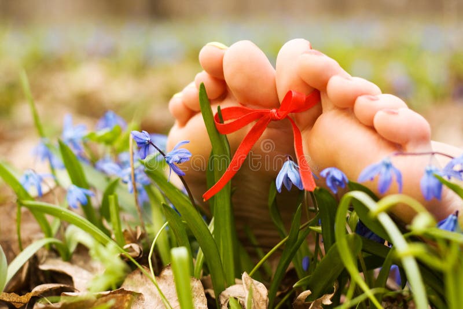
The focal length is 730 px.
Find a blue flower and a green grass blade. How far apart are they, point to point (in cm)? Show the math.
Blue flower: pixel (383, 175), depth ≈ 35.5 cm
Green grass blade: pixel (223, 194), depth ≈ 41.2 cm
Offset in the image plane ≈ 7.9 cm
Depth offset = 41.2 - 35.5 = 5.7 cm
Distance = sqrt(offset in the image plane^2 + depth offset^2) = sqrt(7.9^2 + 5.7^2) = 9.7 cm
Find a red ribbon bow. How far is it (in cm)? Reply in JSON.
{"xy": [259, 128], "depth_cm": 41.3}
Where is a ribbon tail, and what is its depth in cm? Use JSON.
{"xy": [239, 157], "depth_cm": 41.1}
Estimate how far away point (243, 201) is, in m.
0.45
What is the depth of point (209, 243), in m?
0.40
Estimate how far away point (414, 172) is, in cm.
36.2
